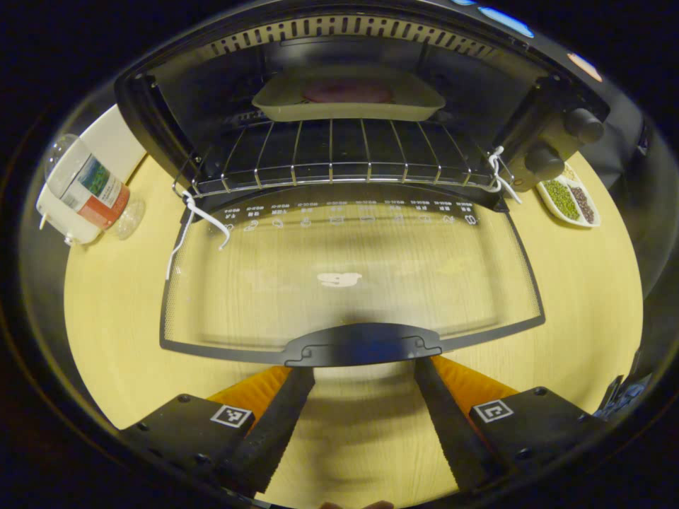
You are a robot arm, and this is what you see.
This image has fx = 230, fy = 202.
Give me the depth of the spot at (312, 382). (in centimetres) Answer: 13.3 centimetres or so.
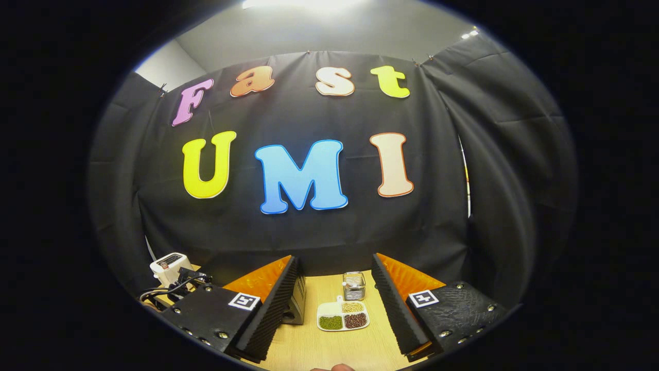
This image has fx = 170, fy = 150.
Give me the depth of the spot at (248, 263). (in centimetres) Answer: 66.6 centimetres or so.
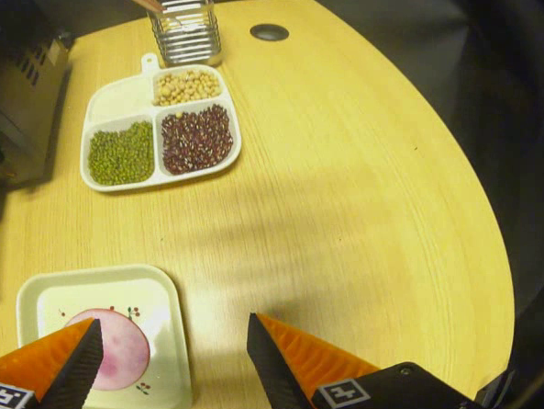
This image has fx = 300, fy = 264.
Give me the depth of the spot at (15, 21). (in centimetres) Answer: 16.2 centimetres or so.
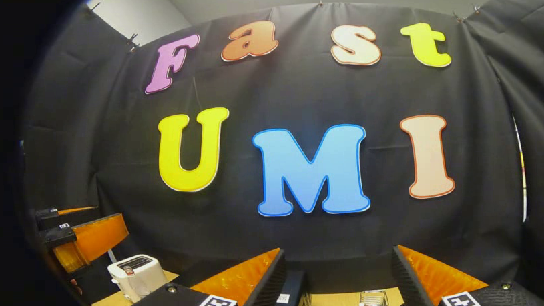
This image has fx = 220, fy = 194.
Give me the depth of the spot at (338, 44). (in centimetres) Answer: 65.0 centimetres or so.
